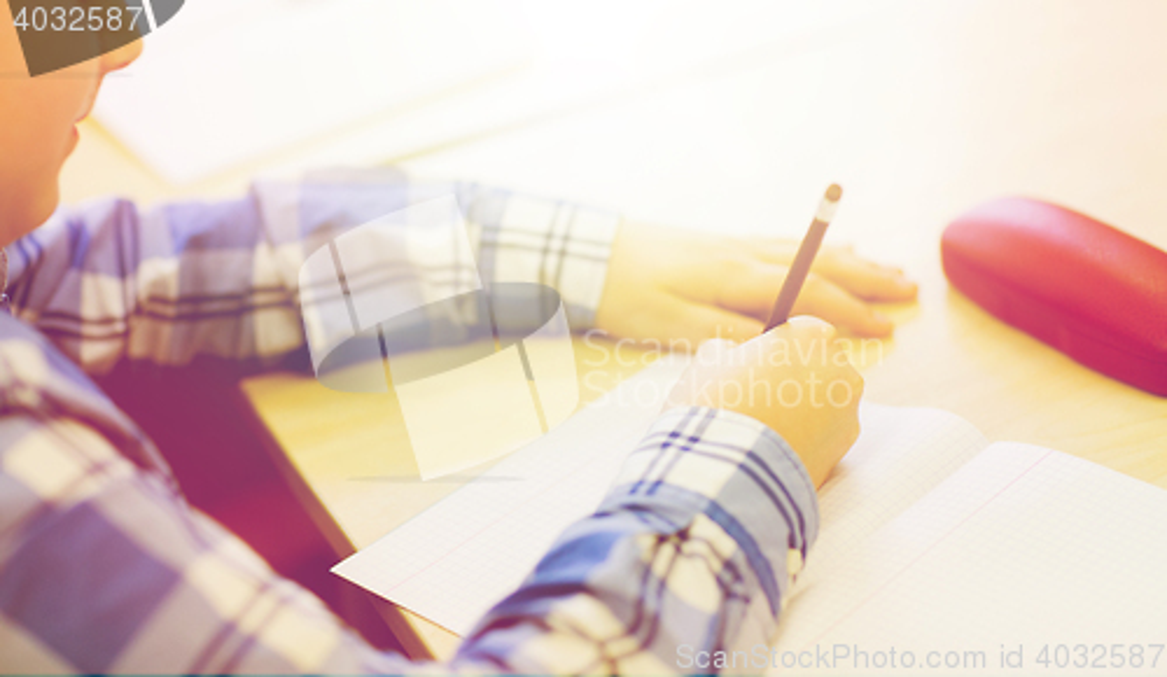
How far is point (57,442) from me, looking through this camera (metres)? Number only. 0.373
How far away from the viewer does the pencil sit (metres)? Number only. 0.495
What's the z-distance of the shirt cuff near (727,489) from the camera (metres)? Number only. 0.420
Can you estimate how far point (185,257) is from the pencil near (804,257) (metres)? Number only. 0.358
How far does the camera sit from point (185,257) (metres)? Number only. 0.606
